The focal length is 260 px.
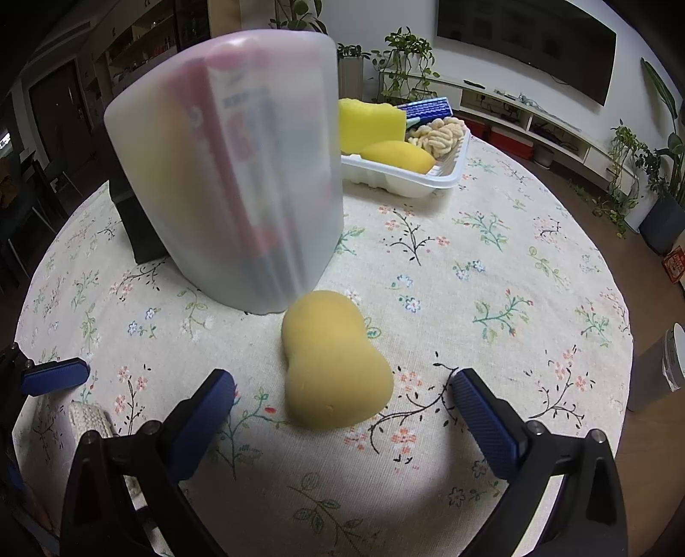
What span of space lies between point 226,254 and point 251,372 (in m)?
0.055

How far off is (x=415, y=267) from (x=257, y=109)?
11.9 centimetres

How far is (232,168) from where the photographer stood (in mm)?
73

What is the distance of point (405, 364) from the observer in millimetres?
117

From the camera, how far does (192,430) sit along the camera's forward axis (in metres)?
0.071

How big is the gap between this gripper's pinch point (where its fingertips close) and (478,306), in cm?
8.1

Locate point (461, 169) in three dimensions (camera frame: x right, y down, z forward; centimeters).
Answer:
(9.1, -9.8, 17.0)

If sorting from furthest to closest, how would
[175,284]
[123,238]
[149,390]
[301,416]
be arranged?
[123,238]
[175,284]
[149,390]
[301,416]

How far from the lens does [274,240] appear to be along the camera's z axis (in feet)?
0.336

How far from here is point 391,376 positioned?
8.8 centimetres

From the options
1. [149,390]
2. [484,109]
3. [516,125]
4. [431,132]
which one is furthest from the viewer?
[484,109]

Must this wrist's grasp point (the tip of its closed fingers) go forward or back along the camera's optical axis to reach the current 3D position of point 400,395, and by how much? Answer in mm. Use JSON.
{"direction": "back", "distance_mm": 21}

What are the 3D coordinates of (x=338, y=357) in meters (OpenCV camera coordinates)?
(-0.002, 0.019, 0.083)

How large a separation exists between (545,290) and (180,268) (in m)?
0.237

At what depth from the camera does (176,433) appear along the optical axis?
63mm

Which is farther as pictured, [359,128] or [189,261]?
[359,128]

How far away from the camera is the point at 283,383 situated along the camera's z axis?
0.112 m

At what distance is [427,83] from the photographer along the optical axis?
113.8 centimetres

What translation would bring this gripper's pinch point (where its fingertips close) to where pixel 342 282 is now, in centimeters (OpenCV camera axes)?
(-0.2, -4.5, 1.5)

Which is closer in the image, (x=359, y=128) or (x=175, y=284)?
(x=175, y=284)

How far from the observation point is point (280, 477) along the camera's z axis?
0.286 ft

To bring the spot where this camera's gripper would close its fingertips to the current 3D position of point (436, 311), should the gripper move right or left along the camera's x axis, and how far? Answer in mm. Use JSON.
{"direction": "right", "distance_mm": 48}

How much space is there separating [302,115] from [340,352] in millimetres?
87

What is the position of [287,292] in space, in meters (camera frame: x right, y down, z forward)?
(-0.028, -0.003, 0.127)

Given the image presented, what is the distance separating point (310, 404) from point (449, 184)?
158 millimetres

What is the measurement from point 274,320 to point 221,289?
0.032m
